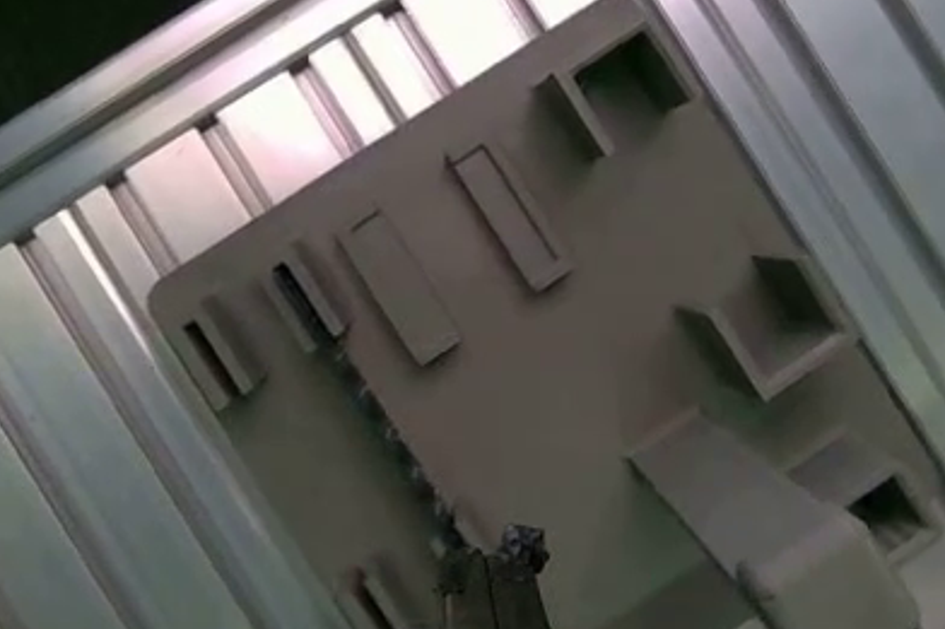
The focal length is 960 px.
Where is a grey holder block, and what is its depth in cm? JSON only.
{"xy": [813, 569], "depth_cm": 20.4}
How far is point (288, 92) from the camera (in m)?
0.350
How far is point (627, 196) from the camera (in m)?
0.344
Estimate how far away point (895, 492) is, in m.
0.310
